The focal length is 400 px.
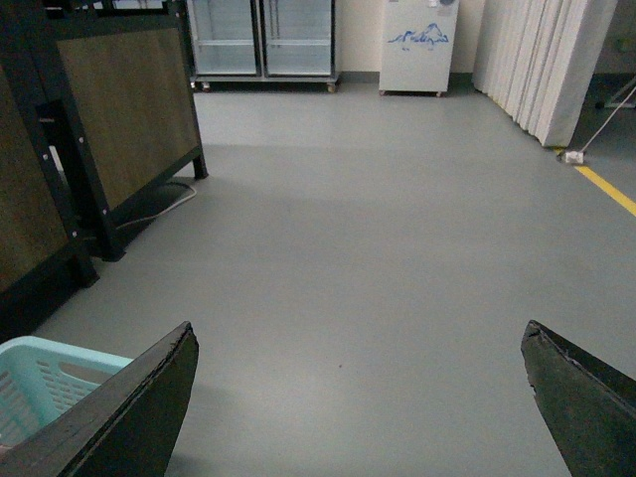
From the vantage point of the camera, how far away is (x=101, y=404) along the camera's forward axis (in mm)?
71

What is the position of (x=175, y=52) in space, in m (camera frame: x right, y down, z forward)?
(-0.517, -0.691, 1.419)

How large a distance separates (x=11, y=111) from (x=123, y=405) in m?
1.002

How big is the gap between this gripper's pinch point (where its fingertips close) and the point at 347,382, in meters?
0.734

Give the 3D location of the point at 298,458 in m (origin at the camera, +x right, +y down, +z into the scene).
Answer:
(-0.033, 0.356, 0.650)

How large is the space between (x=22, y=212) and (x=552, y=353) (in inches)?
41.02

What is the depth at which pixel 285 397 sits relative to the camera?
0.754 m

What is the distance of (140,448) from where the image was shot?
7.5cm

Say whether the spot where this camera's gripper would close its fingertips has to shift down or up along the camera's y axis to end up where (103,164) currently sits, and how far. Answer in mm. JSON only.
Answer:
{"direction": "up", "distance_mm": 240}

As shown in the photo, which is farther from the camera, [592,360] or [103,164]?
[103,164]

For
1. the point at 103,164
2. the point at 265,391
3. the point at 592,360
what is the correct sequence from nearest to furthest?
the point at 592,360
the point at 265,391
the point at 103,164

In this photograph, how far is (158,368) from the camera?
0.263 feet

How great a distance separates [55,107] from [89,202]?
0.247 metres

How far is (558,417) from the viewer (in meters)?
0.085

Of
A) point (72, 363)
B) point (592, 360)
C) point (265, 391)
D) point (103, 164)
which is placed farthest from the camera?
point (103, 164)

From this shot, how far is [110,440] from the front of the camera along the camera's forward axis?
0.067m

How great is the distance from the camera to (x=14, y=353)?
565mm

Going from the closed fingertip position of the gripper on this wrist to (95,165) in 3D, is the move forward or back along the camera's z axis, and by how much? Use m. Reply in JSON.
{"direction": "forward", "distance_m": 0.955}

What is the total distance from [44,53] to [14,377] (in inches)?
27.93

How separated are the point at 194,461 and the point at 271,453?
126 mm

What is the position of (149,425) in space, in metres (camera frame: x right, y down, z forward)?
(-0.033, 0.036, 0.078)

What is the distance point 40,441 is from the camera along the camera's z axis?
63 millimetres

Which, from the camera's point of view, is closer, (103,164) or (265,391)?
(265,391)

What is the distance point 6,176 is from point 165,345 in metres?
0.967

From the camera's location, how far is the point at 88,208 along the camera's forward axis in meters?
1.068

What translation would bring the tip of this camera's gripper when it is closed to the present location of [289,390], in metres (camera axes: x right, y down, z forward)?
(-0.064, 0.264, 0.671)
